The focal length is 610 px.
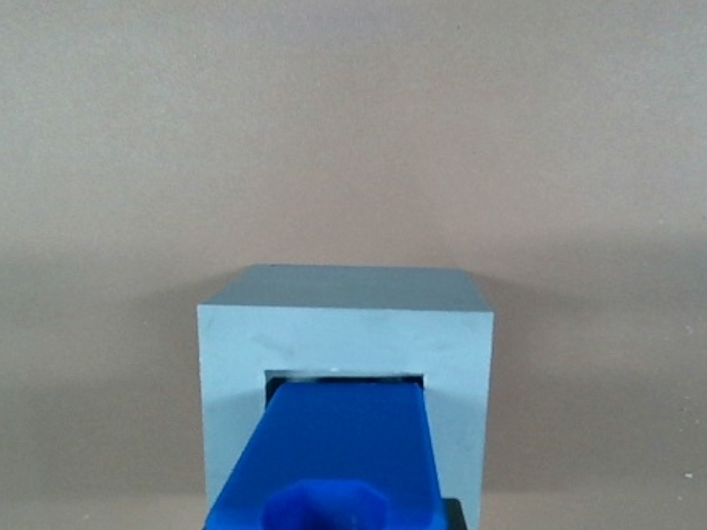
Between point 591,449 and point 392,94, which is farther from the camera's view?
point 591,449

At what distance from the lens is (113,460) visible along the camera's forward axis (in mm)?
281

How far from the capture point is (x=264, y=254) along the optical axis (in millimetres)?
261

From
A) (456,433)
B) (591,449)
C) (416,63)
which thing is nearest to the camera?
(456,433)

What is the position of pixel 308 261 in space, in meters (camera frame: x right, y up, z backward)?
(-0.019, 0.001, -0.261)

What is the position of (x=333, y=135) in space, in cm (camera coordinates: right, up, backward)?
(-0.8, 5.3, -25.2)

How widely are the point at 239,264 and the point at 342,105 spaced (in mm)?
79

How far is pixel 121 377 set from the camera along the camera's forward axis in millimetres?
273

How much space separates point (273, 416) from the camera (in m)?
0.164

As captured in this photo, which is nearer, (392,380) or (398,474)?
(398,474)

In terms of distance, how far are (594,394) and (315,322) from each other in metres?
0.151

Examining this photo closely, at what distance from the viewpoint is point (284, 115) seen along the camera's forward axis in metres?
0.252

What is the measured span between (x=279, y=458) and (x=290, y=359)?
49 mm

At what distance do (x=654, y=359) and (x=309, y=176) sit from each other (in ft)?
0.564

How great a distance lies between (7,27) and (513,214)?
0.709 ft

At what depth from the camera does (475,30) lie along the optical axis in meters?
0.243

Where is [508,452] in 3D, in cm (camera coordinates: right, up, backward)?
(7.2, -8.6, -27.0)

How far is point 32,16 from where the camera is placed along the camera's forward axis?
0.821ft

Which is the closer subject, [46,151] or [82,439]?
[46,151]

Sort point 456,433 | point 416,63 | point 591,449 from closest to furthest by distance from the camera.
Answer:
point 456,433, point 416,63, point 591,449

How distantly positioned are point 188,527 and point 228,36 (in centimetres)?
22.1

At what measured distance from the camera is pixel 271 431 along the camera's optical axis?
6.04 inches

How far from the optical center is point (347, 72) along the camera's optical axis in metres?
0.248
